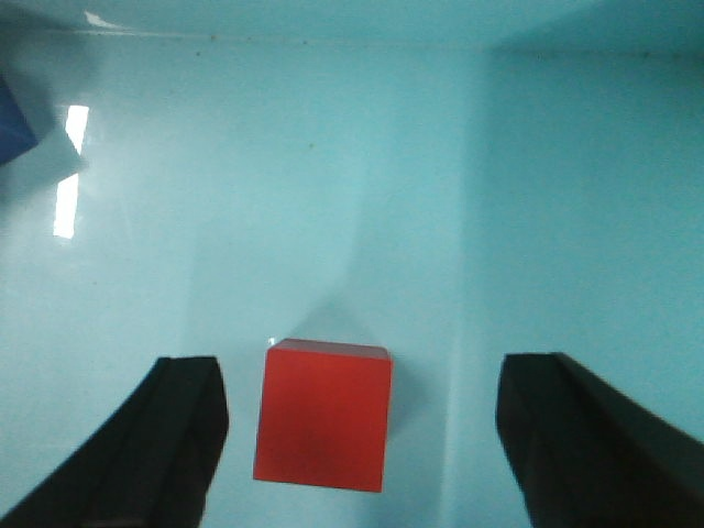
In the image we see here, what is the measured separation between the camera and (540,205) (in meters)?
0.199

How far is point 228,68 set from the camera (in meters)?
0.204

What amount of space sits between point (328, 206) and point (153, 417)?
4.64 inches

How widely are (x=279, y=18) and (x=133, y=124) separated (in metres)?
0.067

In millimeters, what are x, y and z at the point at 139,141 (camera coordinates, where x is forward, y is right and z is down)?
(201, -79, -39)

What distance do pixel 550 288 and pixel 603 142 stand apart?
0.058 m

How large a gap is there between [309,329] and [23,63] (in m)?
0.145

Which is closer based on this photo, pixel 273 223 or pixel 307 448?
pixel 307 448

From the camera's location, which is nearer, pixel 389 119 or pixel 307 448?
pixel 307 448

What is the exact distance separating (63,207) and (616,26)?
0.204 metres

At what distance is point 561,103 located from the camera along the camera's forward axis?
20.5 centimetres

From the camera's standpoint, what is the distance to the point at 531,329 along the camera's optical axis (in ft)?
0.636

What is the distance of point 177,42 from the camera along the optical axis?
0.668ft

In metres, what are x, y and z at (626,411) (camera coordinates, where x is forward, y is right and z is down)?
(0.087, 0.043, 0.026)

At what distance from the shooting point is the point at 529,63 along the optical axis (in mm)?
206

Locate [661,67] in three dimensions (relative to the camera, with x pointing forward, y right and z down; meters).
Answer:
(0.206, 0.116, -0.067)

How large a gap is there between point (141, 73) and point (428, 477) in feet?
0.587

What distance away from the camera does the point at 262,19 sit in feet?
0.621

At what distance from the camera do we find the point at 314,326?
0.194 metres

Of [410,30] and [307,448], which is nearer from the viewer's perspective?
[307,448]

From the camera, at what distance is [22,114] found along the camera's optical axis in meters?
0.198
